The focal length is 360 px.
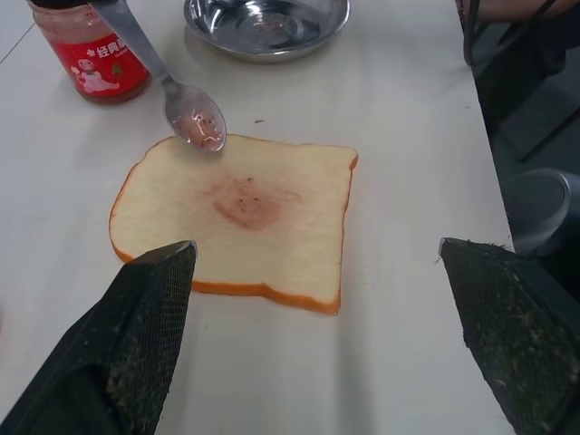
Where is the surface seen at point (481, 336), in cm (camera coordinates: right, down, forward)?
(4.4, 2.7, 8.2)

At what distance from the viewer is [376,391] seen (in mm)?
165

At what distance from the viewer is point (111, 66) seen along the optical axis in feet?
0.793

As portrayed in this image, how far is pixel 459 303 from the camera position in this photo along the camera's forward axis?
0.092 m

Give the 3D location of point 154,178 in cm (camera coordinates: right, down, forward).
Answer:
(-8.1, -2.5, 21.4)

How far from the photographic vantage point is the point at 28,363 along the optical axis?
0.172m

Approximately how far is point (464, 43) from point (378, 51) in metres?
0.074

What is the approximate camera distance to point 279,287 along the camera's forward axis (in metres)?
0.181

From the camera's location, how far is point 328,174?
0.723ft

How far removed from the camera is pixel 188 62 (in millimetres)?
295

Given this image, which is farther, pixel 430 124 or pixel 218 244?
pixel 430 124

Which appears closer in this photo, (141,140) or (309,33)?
(141,140)

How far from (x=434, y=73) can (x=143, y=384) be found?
30.6 cm

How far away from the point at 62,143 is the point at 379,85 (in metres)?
0.237

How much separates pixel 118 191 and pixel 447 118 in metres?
0.235

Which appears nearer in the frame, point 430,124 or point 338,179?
point 338,179

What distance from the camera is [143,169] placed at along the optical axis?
0.216 m
